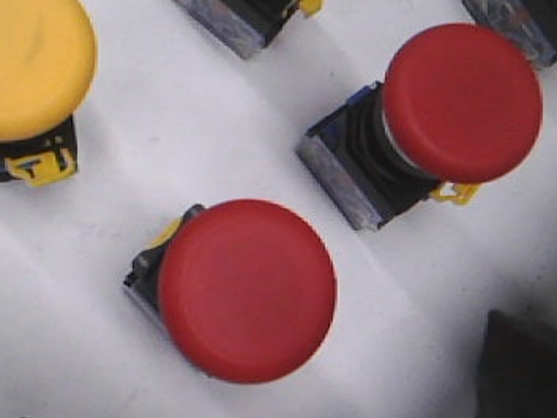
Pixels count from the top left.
<question>Does the surface at (68, 205) or the surface at (502, 167) sit farther from the camera?</question>
<answer>the surface at (68, 205)</answer>
<question>Does the surface at (529, 330) or the surface at (429, 221) sit farther from the camera?</question>
<answer>the surface at (429, 221)</answer>
<question>What's the range from the camera to the surface at (374, 354)? Answer in m.</question>
<answer>roughly 0.24m</answer>
<question>How far is the surface at (429, 221) to the surface at (41, 279)? Answer in m.</question>
<answer>roughly 0.12m</answer>
<question>What's the range from the camera to the surface at (97, 325)? Answer in m.</question>
<answer>roughly 0.22m</answer>
<question>What is the depth value of the surface at (41, 279)? Answer in m.</question>
<answer>roughly 0.22m</answer>
<question>How far would I have to move to get from the surface at (374, 354) to the surface at (68, 205) in a straight line? Answer in m.</question>
<answer>roughly 0.10m</answer>
